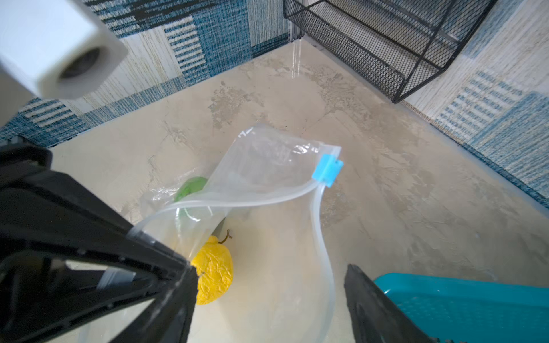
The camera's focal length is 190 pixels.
Prompt: Is the yellow fruit sitting left or right of the fingertips?
Response: left

Prompt: Is the turquoise basket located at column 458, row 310 sitting left or right of the fingertips?
Response: right

Prompt: What's the image-vertical offset of the turquoise basket from the gripper's line in the wrist camera?
Response: down 0.106 metres

